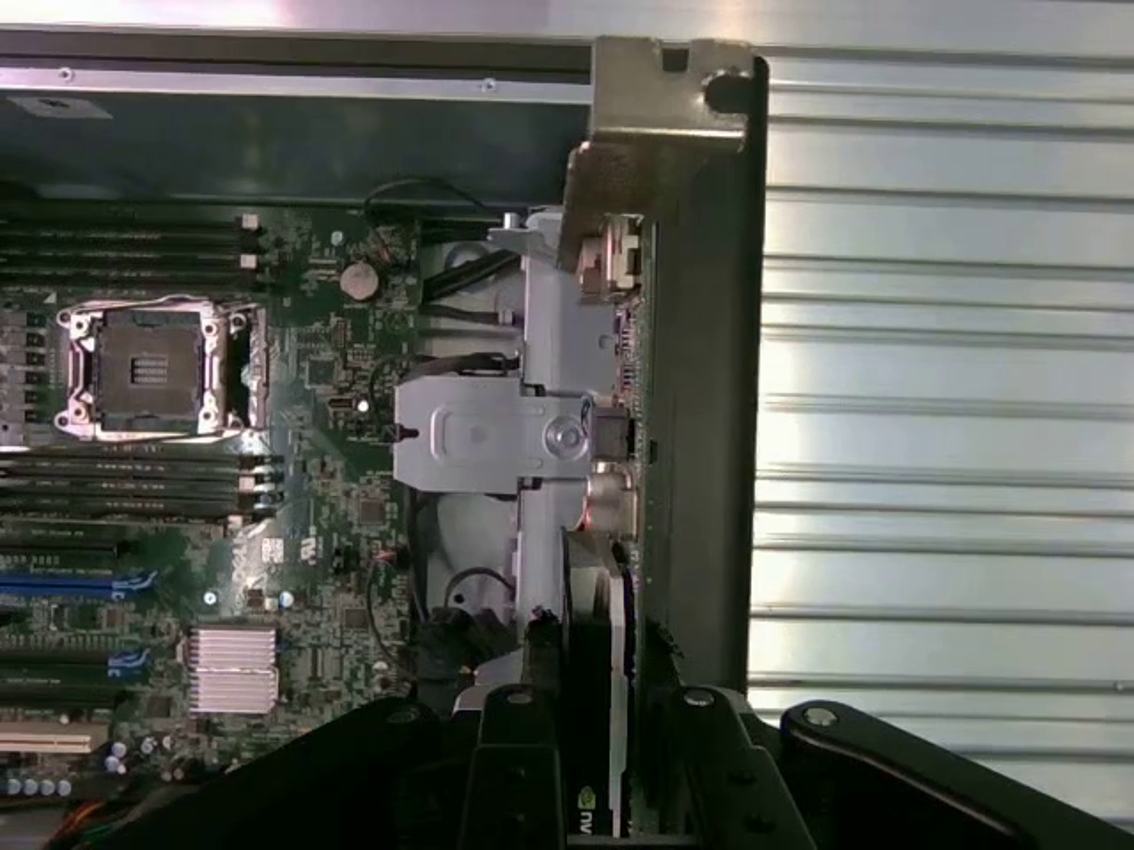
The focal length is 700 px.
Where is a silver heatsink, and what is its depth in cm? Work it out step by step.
Location: (234, 680)
Endpoints: (233, 625), (233, 712)
Size in the image = 712 - 625 = 87 px
True size ≈ 4.7 cm
Depth = focal length · true size / size in the image = 700 · 4.7 / 87 = 37.8 cm
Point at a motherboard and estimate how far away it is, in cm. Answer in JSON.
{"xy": [202, 358], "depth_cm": 37.1}
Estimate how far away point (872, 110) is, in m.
0.37
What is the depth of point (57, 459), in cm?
37.2
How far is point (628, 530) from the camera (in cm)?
13.9
